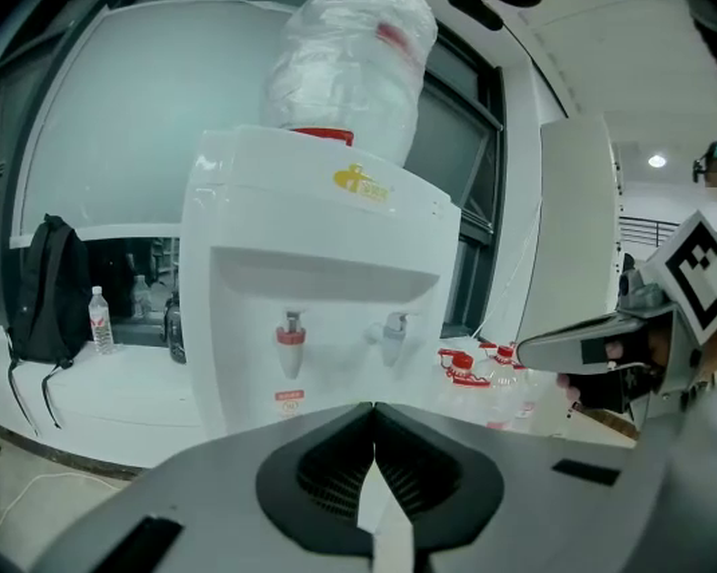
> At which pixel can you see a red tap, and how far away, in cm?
column 290, row 334, 16 cm
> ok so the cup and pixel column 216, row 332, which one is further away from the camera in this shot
I can't spot any cup.
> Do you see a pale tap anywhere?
yes
